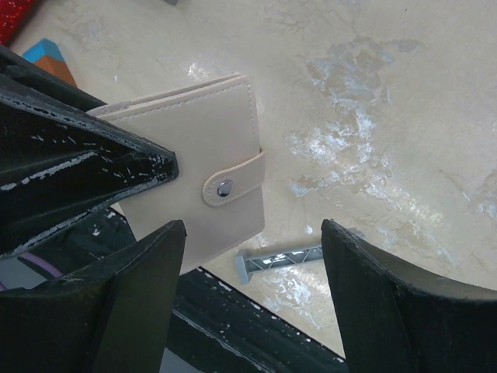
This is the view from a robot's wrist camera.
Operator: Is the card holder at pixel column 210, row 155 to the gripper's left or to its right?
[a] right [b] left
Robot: [b]
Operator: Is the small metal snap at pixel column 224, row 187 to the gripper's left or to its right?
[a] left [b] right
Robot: [a]
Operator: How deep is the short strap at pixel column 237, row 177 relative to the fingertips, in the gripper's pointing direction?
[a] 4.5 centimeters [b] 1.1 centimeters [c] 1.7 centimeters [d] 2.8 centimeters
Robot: [d]
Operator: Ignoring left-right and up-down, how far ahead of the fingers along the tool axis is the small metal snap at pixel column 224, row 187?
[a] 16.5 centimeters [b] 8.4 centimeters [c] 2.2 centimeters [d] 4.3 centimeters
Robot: [c]
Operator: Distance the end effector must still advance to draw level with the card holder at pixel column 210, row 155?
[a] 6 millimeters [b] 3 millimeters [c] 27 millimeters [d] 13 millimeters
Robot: [c]
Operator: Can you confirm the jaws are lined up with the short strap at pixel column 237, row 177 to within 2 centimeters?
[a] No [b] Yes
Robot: [b]
